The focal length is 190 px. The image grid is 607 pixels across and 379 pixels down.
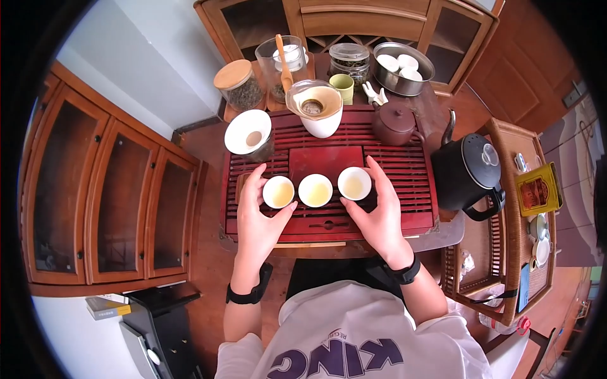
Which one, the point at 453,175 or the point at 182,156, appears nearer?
the point at 453,175

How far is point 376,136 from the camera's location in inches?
13.35

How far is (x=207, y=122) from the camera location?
1164 mm

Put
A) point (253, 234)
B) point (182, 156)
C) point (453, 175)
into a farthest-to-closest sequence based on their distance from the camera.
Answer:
1. point (182, 156)
2. point (453, 175)
3. point (253, 234)

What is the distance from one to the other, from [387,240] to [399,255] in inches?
1.37

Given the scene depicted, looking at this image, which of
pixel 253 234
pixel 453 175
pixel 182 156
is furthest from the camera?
pixel 182 156

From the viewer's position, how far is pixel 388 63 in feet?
1.252

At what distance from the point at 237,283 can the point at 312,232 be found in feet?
0.511

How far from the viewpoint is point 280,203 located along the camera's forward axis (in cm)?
30.8

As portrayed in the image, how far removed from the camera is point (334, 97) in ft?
0.924

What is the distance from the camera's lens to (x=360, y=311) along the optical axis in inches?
12.21

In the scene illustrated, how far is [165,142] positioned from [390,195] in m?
1.088

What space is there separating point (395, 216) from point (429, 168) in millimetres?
153

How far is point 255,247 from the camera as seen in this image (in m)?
0.273

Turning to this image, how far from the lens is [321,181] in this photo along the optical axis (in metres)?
0.328

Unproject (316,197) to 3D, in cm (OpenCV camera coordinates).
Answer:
(0.8, -1.1, 32.9)

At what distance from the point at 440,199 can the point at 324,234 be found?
0.266 meters

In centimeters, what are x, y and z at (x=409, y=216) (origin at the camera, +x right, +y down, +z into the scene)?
(17.3, 2.2, 31.7)

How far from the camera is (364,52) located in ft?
1.087

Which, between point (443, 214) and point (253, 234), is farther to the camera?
point (443, 214)

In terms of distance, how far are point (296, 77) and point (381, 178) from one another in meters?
0.375

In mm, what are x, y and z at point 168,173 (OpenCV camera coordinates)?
(-1250, -268, 1341)
